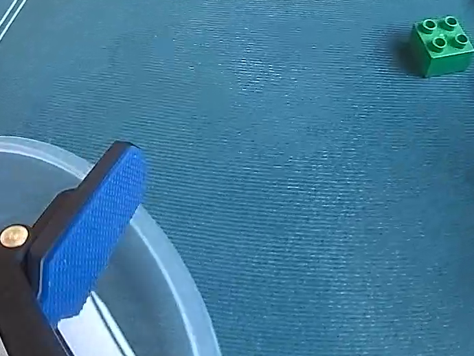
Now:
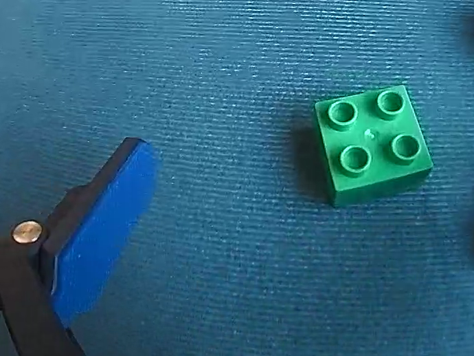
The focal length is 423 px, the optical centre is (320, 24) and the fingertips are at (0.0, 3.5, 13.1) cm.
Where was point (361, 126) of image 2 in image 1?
[438, 31]
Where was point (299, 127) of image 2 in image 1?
[395, 44]
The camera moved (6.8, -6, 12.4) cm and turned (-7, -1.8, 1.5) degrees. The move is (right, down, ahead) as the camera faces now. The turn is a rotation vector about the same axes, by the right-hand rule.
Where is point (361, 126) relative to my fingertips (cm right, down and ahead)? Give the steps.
Match in image 1: (438, 31)
Lens distortion: small
With the camera's turn undone = (438, 31) rotated by (7, 1.8, -1.5) degrees = (453, -24)
Disparity in y = -24 - 126 = -150 px
Pixels from centre = -24 - 24 = -48 px
Depth = (focal length * move down - pixels from centre * move ahead) / disparity = (423 * (-6) - (-48) * 12.4) / (-150) = (-2538 - (-595.2)) / (-150) = -1942.8 / (-150) = 13.0 cm
Right of the camera = (x - centre x) * depth / focal length = (361 - 320) * 13.0 / 423 = 1.3 cm
Down from the camera = (y - centre y) * depth / focal length = (126 - 24) * 13.0 / 423 = 3.1 cm
From the fingertips = (right, down, depth) - fingertips = (1.3, 3.1, 13.0) - (0.0, 3.5, 13.1) = (1.3, -0.4, -0.1) cm
Is that point where the fingertips would close? yes
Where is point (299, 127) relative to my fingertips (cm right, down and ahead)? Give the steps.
Match in image 1: (395, 44)
Lens distortion: small
With the camera's turn undone = (395, 44) rotated by (7, 1.8, -1.5) degrees = (409, -10)
Disparity in y = -10 - 127 = -137 px
Pixels from centre = -10 - 24 = -34 px
Depth = (focal length * move down - pixels from centre * move ahead) / disparity = (423 * (-6) - (-34) * 12.4) / (-137) = (-2538 - (-421.6)) / (-137) = -2116.4 / (-137) = 15.4 cm
Right of the camera = (x - centre x) * depth / focal length = (299 - 320) * 15.4 / 423 = -0.8 cm
Down from the camera = (y - centre y) * depth / focal length = (127 - 24) * 15.4 / 423 = 3.7 cm
From the fingertips = (right, down, depth) - fingertips = (-0.8, 3.7, 15.4) - (0.0, 3.5, 13.1) = (-0.8, 0.2, 2.3) cm
Is that point where the fingertips would close? no
